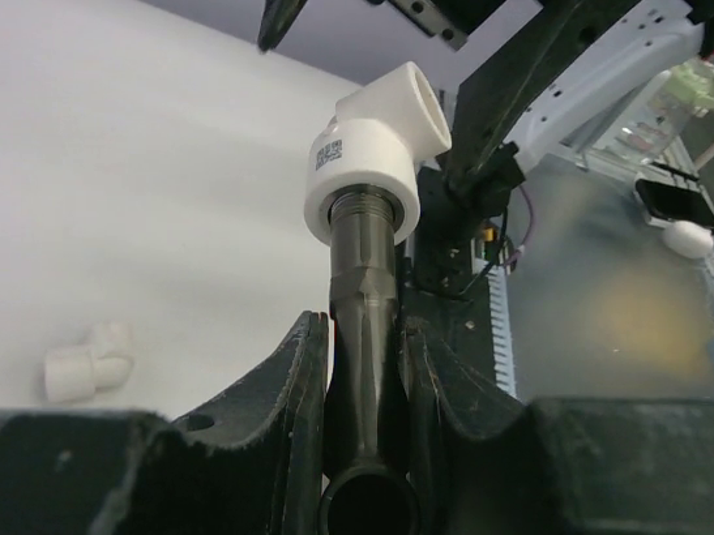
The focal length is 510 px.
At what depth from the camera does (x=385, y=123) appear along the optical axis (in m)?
0.167

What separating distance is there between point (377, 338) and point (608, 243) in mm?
700

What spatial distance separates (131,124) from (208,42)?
20.3 centimetres

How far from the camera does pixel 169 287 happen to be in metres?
0.458

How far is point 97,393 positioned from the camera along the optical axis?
38.9cm

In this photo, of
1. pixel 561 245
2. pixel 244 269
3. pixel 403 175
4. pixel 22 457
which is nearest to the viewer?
pixel 22 457

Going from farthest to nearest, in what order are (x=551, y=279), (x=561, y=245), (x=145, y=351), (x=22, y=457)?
(x=561, y=245)
(x=551, y=279)
(x=145, y=351)
(x=22, y=457)

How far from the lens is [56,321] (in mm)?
410

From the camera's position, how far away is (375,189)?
157 millimetres

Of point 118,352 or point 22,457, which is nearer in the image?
point 22,457

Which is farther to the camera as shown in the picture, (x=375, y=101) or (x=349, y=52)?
(x=349, y=52)

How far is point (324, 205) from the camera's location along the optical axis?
163 millimetres

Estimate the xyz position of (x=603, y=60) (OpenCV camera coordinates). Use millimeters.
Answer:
(227, -191, 457)

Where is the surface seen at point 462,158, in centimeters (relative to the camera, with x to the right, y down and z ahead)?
(4.4, -4.5, 21.1)

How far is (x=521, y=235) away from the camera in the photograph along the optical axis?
668mm

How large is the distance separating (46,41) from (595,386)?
2.399 ft

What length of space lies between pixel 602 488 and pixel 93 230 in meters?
0.505

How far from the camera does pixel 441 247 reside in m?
0.589

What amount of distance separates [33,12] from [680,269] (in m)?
0.933

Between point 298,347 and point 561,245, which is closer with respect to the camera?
point 298,347

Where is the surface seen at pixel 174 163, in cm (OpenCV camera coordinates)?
(-19.2, -10.9, 54.4)

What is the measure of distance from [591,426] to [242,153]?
58.9 cm

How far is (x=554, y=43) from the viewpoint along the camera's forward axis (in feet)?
0.657
